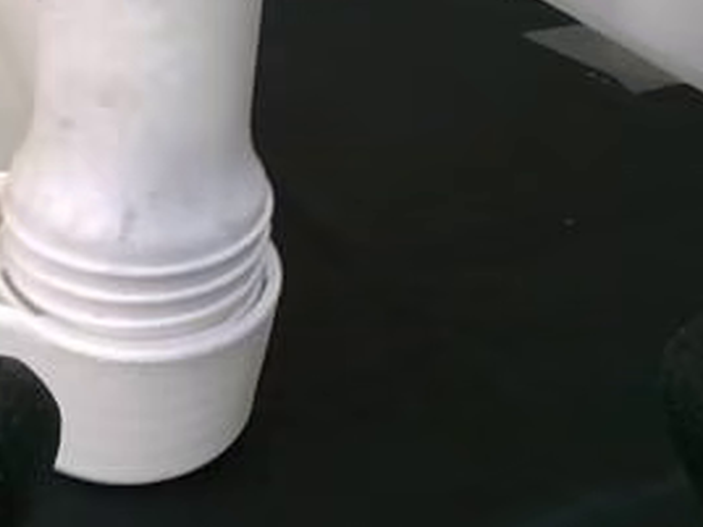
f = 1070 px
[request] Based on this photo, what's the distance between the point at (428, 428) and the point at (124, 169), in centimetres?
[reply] 10.5 cm.
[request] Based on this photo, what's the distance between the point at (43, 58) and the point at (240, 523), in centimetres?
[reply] 9.9 cm.
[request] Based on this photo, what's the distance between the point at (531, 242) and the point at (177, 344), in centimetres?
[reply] 16.3 cm.
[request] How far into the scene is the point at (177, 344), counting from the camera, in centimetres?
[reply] 19.5 cm.
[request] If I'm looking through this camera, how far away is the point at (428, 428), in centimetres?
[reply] 25.1 cm.
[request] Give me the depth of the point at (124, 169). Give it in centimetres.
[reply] 18.0 cm.
